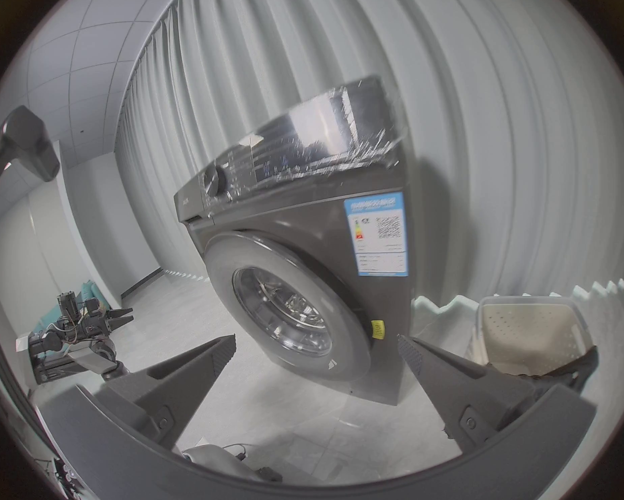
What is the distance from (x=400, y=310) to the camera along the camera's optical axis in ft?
0.80

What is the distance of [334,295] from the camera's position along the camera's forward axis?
239 mm

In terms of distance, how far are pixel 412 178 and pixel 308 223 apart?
23.14 inches

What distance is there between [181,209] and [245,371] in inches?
32.09

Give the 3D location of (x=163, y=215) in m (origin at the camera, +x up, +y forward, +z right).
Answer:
(0.422, 1.738, -1.817)

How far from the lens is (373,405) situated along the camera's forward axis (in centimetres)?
48.6

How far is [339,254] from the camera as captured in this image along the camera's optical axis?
246mm

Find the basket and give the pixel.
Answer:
(527, 330)

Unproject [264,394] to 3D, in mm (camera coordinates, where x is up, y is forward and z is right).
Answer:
(-645, 634, -214)

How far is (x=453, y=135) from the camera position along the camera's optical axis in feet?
1.44

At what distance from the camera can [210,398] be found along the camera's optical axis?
0.63m

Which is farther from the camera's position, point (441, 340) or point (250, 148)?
point (441, 340)

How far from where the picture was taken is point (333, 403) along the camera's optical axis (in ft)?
1.78

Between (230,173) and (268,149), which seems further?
(230,173)

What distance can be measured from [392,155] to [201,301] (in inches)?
75.48

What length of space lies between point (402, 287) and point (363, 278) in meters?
0.06

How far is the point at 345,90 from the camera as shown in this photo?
0.14 meters

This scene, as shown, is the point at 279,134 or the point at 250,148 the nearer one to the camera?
the point at 279,134
